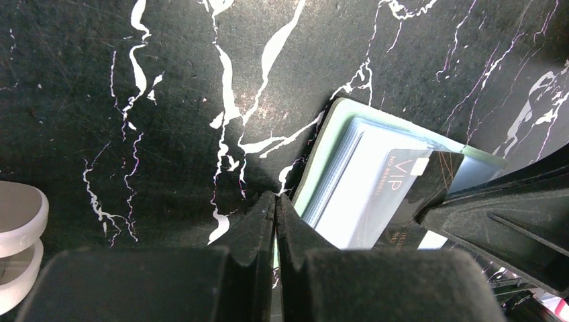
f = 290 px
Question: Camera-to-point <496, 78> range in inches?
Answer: 6.7

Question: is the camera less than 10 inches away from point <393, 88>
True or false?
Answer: true

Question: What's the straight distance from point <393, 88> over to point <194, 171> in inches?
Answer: 4.1

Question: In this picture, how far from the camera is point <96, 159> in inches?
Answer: 4.3

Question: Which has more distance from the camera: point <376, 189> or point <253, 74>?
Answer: point <376, 189>

